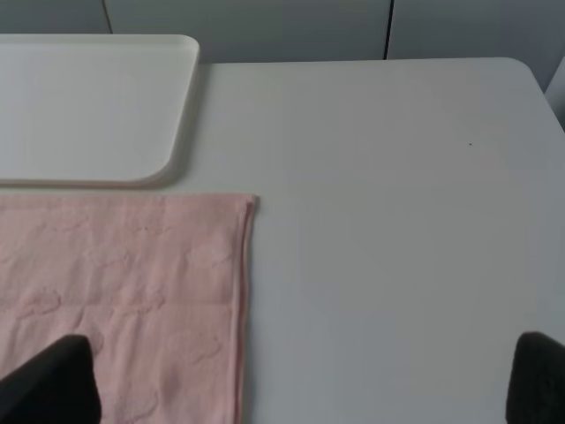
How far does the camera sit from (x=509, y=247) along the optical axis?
1.488 ft

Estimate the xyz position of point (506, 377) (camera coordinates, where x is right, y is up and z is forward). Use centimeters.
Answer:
(15.3, -11.3, 37.5)

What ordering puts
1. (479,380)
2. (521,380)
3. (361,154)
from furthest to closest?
(361,154), (479,380), (521,380)

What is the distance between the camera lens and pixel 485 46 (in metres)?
0.728

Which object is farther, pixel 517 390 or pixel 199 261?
pixel 199 261

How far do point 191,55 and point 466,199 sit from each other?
0.380 meters

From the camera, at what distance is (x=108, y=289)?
1.394 feet

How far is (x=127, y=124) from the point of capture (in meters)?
0.583

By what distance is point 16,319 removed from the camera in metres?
0.407

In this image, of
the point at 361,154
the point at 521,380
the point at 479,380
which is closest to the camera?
the point at 521,380

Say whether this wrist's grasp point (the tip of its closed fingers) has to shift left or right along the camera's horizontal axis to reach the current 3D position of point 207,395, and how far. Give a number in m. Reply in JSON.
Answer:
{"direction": "left", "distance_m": 0.054}

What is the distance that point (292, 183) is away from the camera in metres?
0.510

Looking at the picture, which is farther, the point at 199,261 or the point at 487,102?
the point at 487,102

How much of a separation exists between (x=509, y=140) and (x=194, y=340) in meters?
0.372

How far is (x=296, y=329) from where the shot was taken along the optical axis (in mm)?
402

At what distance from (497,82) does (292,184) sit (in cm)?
28.5

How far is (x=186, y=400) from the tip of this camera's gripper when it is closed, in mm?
266

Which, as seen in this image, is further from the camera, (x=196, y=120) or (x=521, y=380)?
(x=196, y=120)

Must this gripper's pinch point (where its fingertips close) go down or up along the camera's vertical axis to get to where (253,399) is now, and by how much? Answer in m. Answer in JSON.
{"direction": "down", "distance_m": 0.096}

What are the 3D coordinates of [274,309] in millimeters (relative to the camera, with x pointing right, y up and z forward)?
(-7, -74, 414)

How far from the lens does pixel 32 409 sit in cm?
9.2

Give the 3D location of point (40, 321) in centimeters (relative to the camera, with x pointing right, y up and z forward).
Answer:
(-18.3, -8.1, 40.6)

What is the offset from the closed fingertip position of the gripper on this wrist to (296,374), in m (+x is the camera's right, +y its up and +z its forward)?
(0.006, -0.083, 0.257)

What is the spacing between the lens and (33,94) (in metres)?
0.619

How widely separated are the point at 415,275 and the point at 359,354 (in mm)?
87

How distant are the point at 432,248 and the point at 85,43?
506 millimetres

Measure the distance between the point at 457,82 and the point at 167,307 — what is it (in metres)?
0.418
